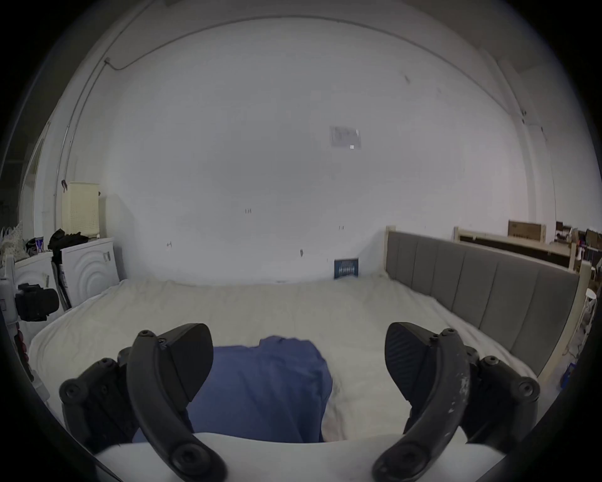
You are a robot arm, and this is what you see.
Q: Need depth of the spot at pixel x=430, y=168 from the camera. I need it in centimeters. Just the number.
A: 117.3
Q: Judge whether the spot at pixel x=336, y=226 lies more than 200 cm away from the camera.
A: No.
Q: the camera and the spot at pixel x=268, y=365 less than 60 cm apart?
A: Yes.
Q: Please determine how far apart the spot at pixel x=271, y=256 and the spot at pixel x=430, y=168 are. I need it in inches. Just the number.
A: 58.1
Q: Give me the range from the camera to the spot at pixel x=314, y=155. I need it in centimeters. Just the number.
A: 110.0
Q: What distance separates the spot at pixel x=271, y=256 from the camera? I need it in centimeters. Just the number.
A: 116.5
